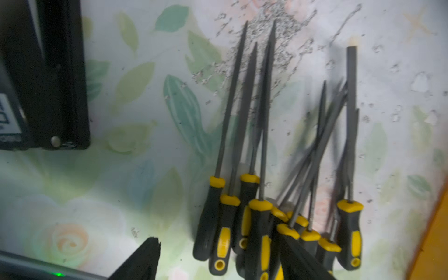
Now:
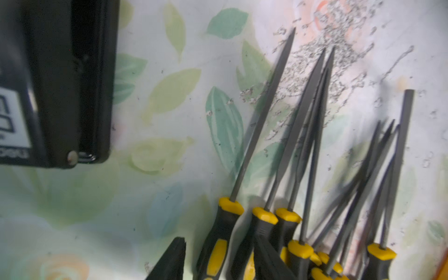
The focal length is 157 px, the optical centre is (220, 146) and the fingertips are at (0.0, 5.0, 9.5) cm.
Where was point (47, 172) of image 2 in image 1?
[45, 159]
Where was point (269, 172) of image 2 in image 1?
[229, 142]
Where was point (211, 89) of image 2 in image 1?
[166, 76]
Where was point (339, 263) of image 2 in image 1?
[305, 218]
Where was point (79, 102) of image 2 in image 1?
[59, 101]
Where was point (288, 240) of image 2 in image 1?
[250, 199]
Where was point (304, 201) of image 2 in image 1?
[260, 163]
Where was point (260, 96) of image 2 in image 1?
[210, 76]
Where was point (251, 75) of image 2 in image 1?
[199, 59]
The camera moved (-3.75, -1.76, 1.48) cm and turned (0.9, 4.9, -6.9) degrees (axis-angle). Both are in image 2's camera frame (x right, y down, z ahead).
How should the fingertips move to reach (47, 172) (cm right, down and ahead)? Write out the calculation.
Match in image 1: (45, 159)
Lens distortion: small
Without the rotation = (45, 159) rotated by (-0.9, -4.9, 6.9) degrees = (11, 139)
Disparity in x = 11 - 47 = -36 px
Pixels from centre = 11 - 220 = -209 px
Depth = (focal length * move right - pixels from centre * move ahead) / disparity = (157 * (-3.75) - (-209) * 1.48) / (-36) = (-588.75 - (-309.32)) / (-36) = -279.43 / (-36) = 7.8 cm
Right of the camera = (x - centre x) * depth / focal length = (47 - 220) * 7.8 / 157 = -8.6 cm
Down from the camera = (y - centre y) * depth / focal length = (172 - 146) * 7.8 / 157 = 1.3 cm
Offset = (right, down, depth) - fingertips = (-8.6, 1.3, 7.8) - (0.0, 5.0, 9.5) = (-8.6, -3.7, -1.7) cm
Between the fingers? no
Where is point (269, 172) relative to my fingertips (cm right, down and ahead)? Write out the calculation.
Match in image 1: (229, 142)
Lens distortion: small
Without the rotation = (229, 142) rotated by (-0.9, -4.9, 6.9) degrees = (216, 145)
Disparity in x = 216 - 269 = -53 px
Pixels from centre = 216 - 220 = -4 px
Depth = (focal length * move right - pixels from centre * move ahead) / disparity = (157 * (-3.75) - (-4) * 1.48) / (-53) = (-588.75 - (-5.92)) / (-53) = -582.83 / (-53) = 11.0 cm
Right of the camera = (x - centre x) * depth / focal length = (269 - 220) * 11.0 / 157 = 3.4 cm
Down from the camera = (y - centre y) * depth / focal length = (172 - 146) * 11.0 / 157 = 1.8 cm
Offset = (right, down, depth) - fingertips = (3.4, 1.8, 11.0) - (0.0, 5.0, 9.5) = (3.4, -3.2, 1.5) cm
Between the fingers? no
